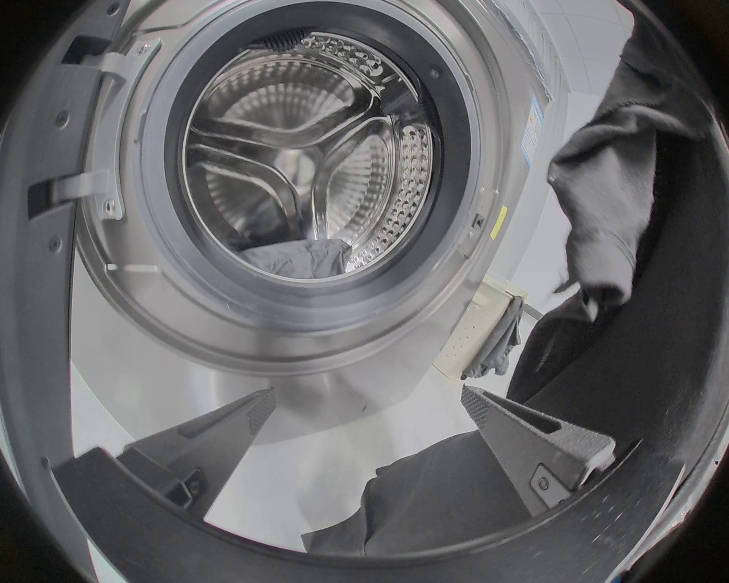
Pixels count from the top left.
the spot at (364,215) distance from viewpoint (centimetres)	48
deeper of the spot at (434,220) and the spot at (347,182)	spot at (347,182)
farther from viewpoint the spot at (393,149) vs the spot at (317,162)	spot at (393,149)
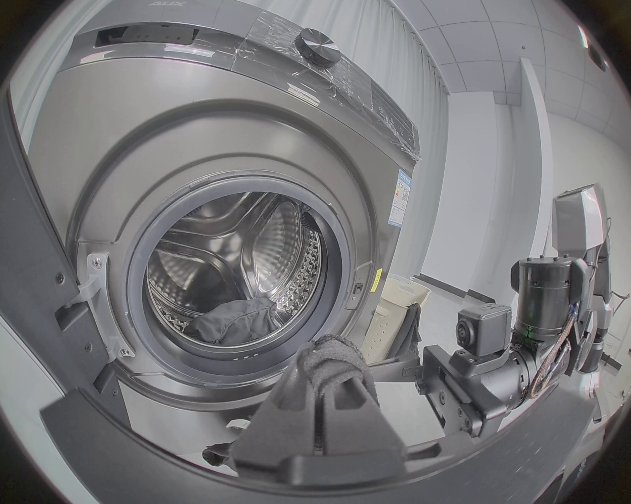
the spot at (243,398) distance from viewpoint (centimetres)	25
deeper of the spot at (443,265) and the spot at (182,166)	spot at (443,265)
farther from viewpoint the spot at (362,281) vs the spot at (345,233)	spot at (362,281)
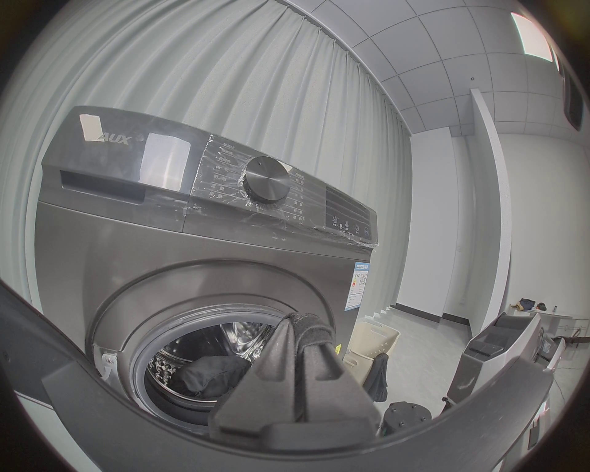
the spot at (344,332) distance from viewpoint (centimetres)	33
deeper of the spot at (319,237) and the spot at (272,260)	spot at (319,237)
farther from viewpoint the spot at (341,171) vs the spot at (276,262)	spot at (341,171)
